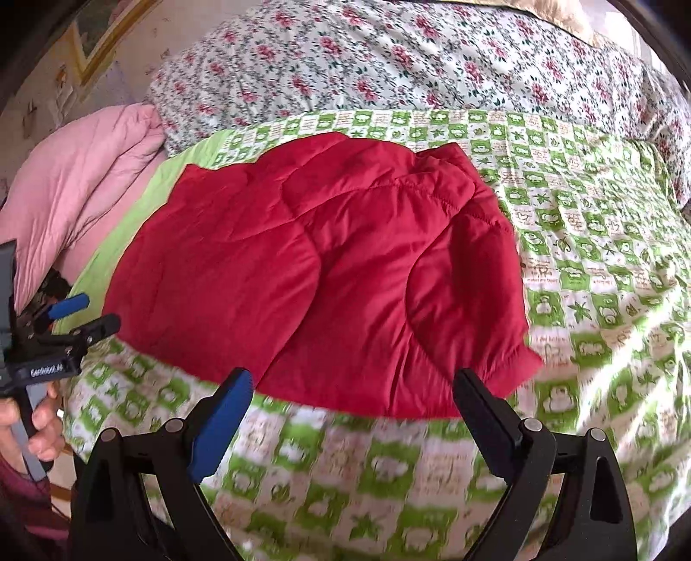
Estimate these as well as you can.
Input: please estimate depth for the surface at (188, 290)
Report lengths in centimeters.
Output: 19.4cm
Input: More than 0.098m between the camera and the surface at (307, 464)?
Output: Yes
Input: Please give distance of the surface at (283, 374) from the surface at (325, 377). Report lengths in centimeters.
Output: 3.3cm
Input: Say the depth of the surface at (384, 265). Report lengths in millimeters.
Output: 174mm
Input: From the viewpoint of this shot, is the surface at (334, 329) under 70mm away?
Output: No
